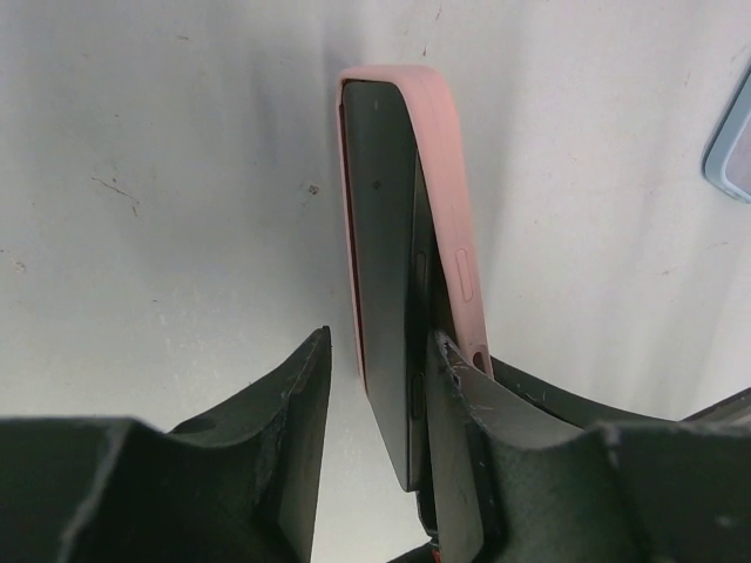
Measured sideways from the fingers, the position of the phone @ (413, 258) is 12 millimetres to the right.
To be level with the phone @ (413, 258), the gripper must still advance 10 millimetres.
